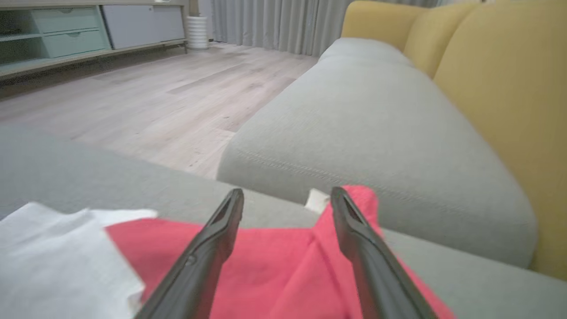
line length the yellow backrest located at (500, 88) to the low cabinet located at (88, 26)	94.8 inches
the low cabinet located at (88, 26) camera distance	60.4 inches
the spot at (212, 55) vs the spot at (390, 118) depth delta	83.0 inches
